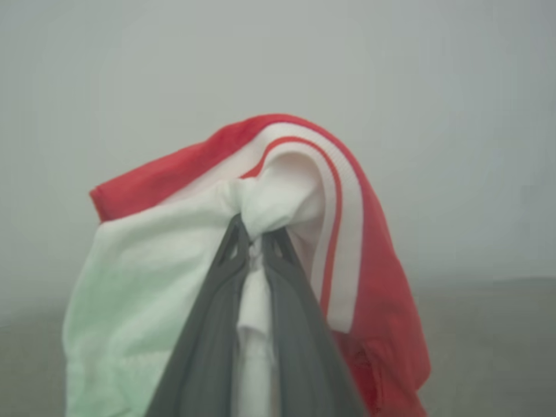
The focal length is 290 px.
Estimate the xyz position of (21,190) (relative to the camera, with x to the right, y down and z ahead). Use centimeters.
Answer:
(-43.0, -2.9, 44.7)

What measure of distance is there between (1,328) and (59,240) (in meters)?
0.169

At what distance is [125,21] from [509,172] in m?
0.729

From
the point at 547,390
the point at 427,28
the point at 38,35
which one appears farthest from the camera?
the point at 427,28

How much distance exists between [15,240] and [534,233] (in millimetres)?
1062

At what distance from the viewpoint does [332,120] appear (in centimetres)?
47.3

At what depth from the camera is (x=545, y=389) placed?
1.054 feet

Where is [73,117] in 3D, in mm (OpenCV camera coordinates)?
(-316, -141, 416)

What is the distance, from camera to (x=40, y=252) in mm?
496

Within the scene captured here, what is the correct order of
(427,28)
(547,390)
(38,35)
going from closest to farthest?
(547,390)
(38,35)
(427,28)

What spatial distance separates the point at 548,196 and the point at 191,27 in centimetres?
77.3

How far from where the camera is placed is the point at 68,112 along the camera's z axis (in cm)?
41.1

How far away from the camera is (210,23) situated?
1.296 ft

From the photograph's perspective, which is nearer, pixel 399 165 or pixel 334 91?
pixel 334 91

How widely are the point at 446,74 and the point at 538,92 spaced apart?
0.655ft

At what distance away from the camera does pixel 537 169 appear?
0.571m

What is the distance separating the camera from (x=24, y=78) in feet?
1.262

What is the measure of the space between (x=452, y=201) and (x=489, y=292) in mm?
299

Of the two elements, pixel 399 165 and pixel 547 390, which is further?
pixel 399 165

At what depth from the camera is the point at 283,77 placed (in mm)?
437

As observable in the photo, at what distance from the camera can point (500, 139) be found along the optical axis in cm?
53.2

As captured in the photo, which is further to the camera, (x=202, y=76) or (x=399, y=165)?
(x=399, y=165)

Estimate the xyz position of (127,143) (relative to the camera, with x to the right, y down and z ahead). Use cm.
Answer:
(-24.2, -10.5, 44.1)
